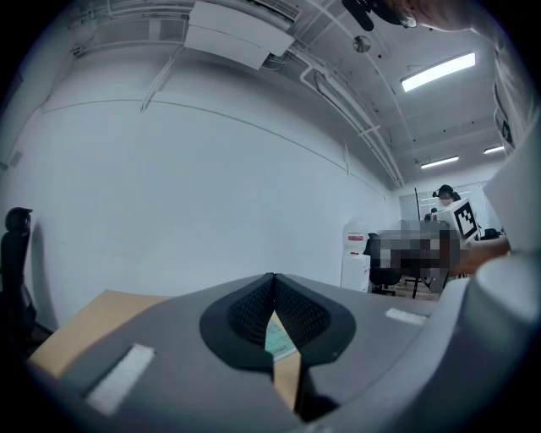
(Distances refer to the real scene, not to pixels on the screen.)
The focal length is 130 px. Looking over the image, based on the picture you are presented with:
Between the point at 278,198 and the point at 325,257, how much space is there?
84.3cm

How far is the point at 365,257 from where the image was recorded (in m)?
1.300

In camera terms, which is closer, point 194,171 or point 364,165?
point 194,171

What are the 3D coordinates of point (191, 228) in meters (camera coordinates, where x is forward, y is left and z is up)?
(0.700, 0.486, -0.086)

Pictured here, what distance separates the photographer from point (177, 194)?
2.209ft

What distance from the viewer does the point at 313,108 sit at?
1547mm

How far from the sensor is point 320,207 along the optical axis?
1.314 m

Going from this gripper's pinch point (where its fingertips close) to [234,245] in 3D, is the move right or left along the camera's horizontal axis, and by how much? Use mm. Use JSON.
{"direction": "left", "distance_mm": 255}

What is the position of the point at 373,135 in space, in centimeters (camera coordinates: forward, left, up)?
(159.8, -171.2, 133.1)

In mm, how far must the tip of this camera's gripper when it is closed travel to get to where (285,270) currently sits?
991

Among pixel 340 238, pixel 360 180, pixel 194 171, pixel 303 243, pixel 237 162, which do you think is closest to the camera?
pixel 194 171

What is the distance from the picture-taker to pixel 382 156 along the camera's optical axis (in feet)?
6.529

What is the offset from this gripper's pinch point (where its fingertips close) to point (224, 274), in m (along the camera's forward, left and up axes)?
(0.656, 0.317, -0.341)

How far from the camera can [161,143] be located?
628 mm

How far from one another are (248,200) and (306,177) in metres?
0.685

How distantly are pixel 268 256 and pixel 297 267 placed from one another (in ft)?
1.057

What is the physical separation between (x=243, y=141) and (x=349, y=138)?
7.416 feet

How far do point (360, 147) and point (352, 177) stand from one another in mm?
1181

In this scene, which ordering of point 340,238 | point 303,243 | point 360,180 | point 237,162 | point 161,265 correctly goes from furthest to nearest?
point 360,180 > point 340,238 > point 303,243 > point 237,162 > point 161,265

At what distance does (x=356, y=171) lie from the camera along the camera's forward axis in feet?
6.433

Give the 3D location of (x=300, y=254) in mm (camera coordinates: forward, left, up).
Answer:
(1105, -263, -364)

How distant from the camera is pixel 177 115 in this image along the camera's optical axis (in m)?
0.679

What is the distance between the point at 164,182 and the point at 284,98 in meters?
1.625

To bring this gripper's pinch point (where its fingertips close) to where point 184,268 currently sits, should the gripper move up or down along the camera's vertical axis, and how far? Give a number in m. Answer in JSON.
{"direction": "down", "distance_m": 0.272}

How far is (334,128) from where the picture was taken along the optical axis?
5.835 ft

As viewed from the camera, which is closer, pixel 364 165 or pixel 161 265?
pixel 161 265
